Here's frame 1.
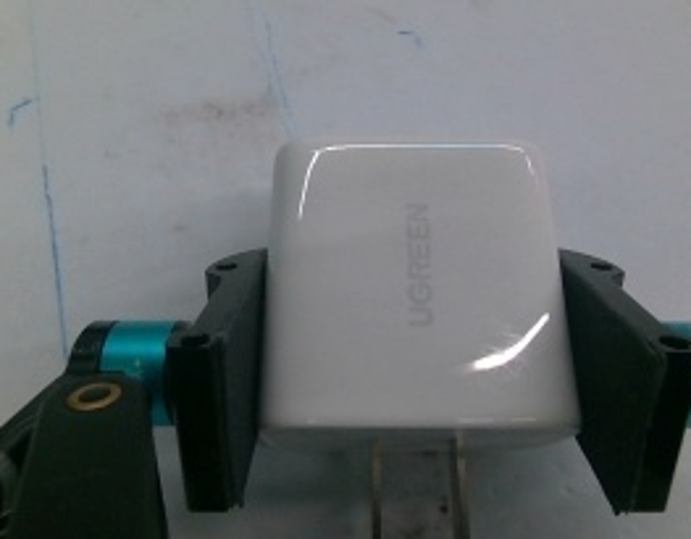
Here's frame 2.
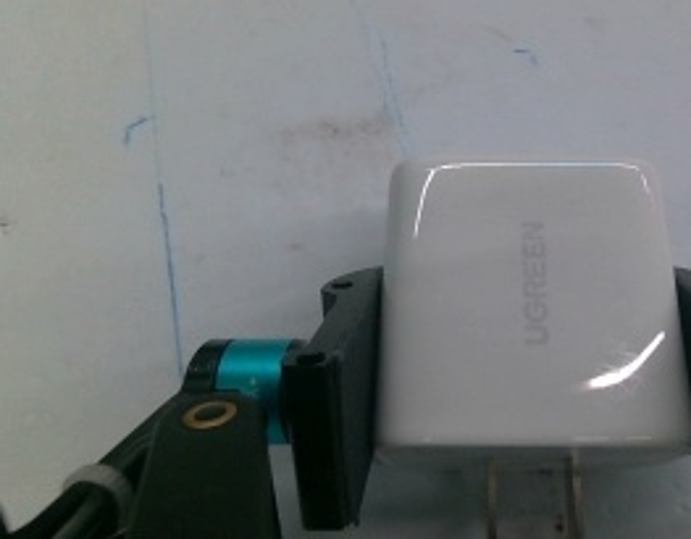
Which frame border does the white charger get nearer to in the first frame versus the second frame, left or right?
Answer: left
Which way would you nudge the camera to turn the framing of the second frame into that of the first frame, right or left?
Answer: right
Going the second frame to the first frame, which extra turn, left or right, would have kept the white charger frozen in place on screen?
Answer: left
